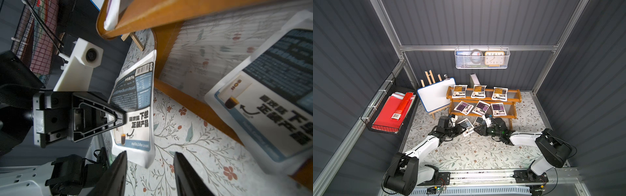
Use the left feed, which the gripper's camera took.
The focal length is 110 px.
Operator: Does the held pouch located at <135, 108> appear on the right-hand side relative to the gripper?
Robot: no
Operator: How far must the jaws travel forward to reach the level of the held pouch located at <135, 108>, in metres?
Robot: approximately 0.049 metres
